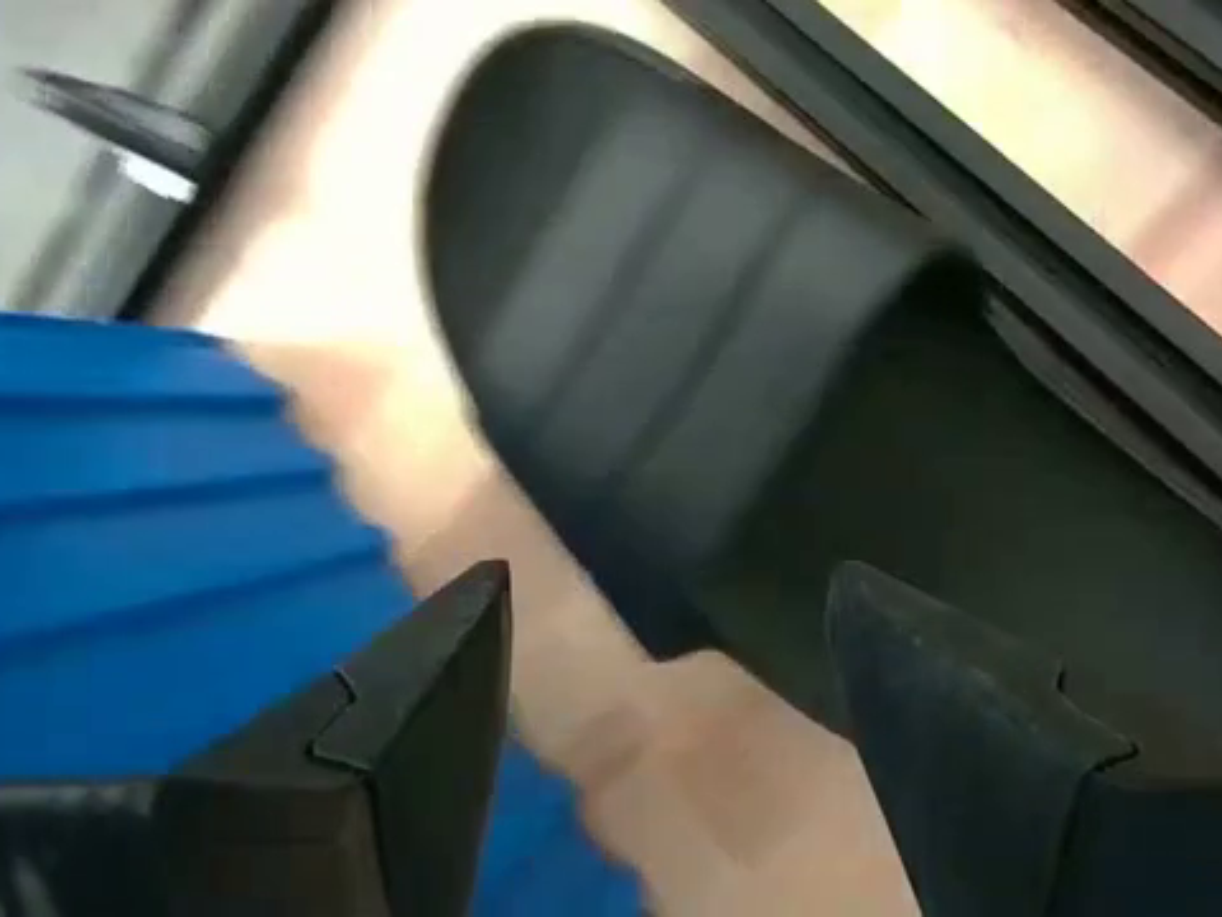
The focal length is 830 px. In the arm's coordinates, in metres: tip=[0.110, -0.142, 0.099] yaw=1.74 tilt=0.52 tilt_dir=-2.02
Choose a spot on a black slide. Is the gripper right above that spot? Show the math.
Black slide: at (777, 406)
Spot straight below the gripper: (809, 520)
Offset right in the image ≈ -0.003 m
Offset up in the image ≈ 0.025 m
Image right, in the arm's axes = (cos(yaw), sin(yaw)) = (cos(1.74), sin(1.74)) = (-0.168, 0.986)
Image up, in the arm's axes = (-sin(yaw), cos(yaw)) = (-0.986, -0.168)
Move = offset right × image right + offset up × image up = -0.003 × (-0.168, 0.986) + 0.025 × (-0.986, -0.168) = (-0.024, -0.007) m
Goal = tip + move = (0.110, -0.142) + (-0.024, -0.007) = (0.086, -0.149) m
Length of the move = √((-0.024)² + (-0.007)²) = 0.025 m
Lined up (within 0.02 m)? 0.025 ≥ 0.02, so no
